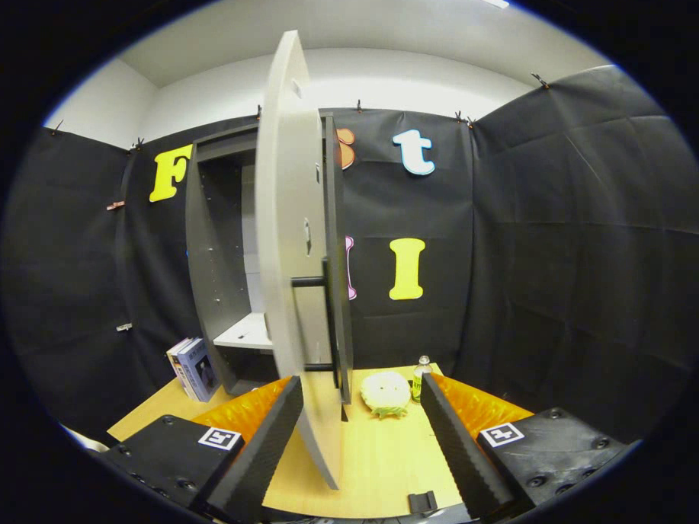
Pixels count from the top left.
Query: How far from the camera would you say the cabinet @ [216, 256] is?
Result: Approximately 63.5 centimetres.
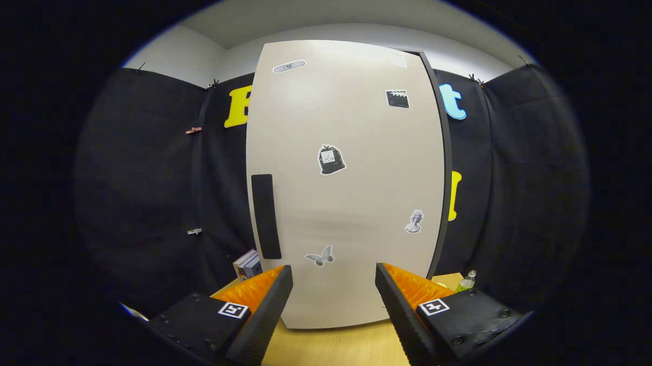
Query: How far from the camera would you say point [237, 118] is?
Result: Approximately 79.4 centimetres.
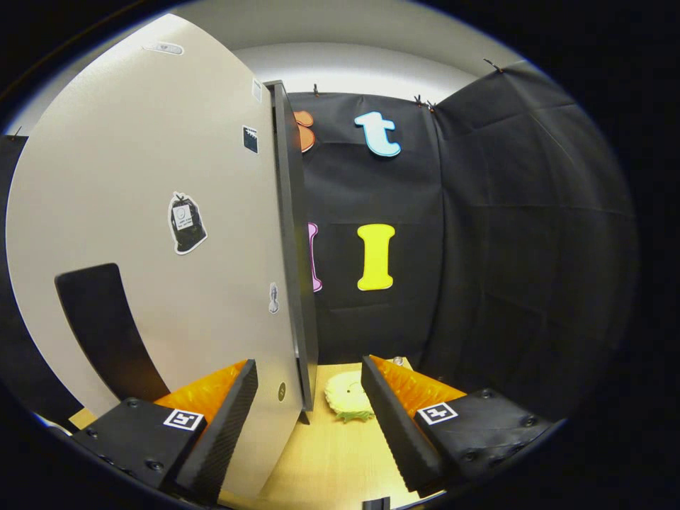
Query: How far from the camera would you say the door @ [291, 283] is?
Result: Approximately 37.1 centimetres.
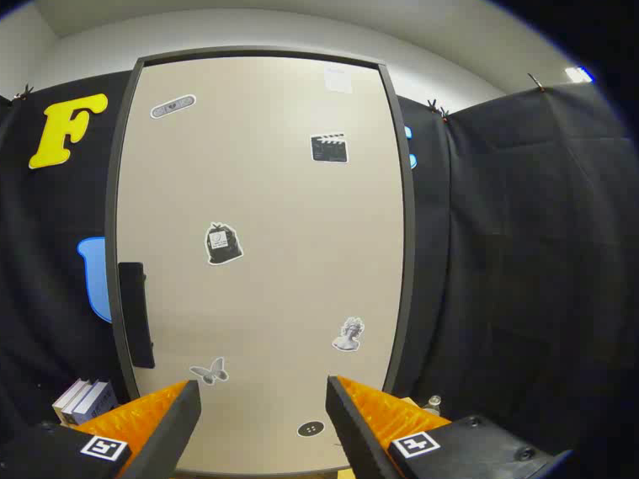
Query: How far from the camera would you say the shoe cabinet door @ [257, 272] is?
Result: Approximately 30.6 centimetres.
